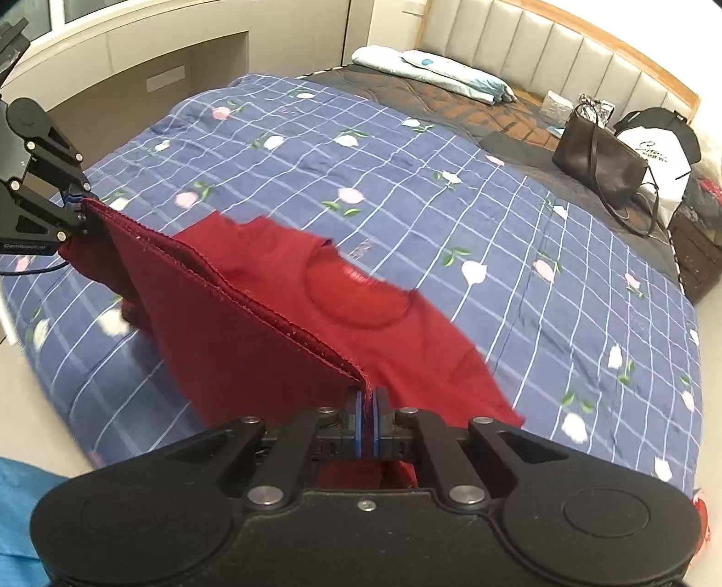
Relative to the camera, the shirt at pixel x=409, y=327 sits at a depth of 43.4cm.
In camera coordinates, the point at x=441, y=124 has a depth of 93.9cm.
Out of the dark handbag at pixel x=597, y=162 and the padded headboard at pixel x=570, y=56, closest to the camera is the dark handbag.
